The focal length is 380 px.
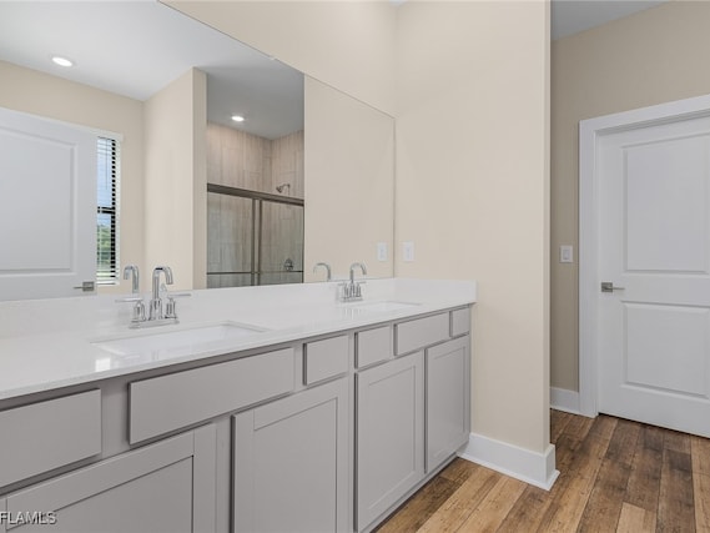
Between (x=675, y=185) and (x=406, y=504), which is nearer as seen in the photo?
(x=406, y=504)

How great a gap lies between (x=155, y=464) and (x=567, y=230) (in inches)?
110

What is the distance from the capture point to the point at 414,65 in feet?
7.76

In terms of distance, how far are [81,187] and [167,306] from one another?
455 mm

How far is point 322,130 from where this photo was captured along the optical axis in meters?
2.05

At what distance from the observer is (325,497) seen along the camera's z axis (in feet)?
4.12

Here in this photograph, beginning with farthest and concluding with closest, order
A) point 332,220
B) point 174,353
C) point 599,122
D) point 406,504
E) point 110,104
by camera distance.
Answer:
point 599,122 → point 332,220 → point 406,504 → point 110,104 → point 174,353

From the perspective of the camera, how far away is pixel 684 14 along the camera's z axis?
2.25 meters

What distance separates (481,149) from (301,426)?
1666 mm

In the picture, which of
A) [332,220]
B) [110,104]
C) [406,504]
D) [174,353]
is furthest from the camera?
[332,220]

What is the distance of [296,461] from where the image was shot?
3.80 ft

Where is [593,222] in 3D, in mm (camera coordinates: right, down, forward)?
(1653, -303, 2568)

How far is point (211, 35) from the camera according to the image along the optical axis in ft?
5.07

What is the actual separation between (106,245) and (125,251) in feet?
0.19

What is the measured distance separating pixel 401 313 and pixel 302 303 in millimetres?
574

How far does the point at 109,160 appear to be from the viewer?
1.29m

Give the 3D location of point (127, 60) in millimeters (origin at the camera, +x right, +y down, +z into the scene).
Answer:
(-770, -700, 1323)

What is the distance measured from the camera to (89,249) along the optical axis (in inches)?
49.2

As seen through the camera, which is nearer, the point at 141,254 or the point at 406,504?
the point at 141,254

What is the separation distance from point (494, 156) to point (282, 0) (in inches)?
50.6

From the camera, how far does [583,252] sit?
260cm

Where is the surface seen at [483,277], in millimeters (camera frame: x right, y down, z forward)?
(705, 61, 2050)

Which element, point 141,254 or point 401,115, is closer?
point 141,254
